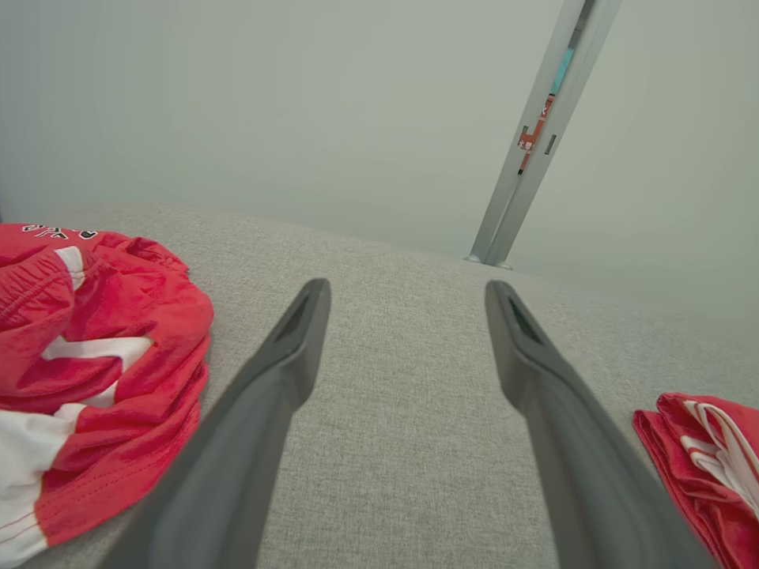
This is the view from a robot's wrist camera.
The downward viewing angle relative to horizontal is 32 degrees.
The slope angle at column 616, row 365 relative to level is 0 degrees.
